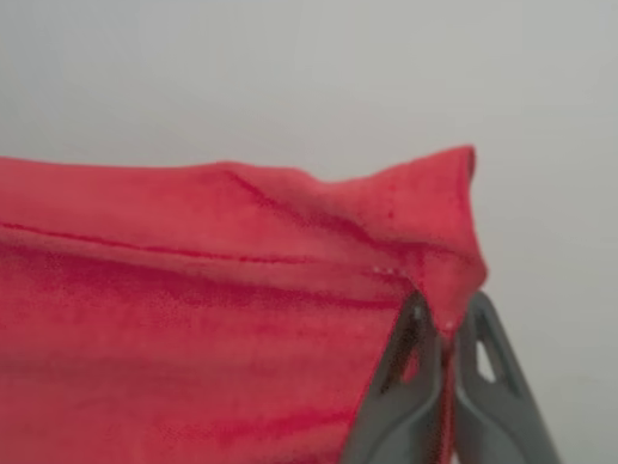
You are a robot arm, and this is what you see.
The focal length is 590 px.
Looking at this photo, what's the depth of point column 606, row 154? 13.2 in.
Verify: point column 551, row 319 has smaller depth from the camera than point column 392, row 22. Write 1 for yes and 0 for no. 0
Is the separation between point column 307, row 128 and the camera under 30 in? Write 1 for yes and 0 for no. 1
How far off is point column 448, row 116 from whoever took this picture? 13.8 in.
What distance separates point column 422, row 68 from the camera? 13.5 in.
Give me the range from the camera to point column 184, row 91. 15.3 in.
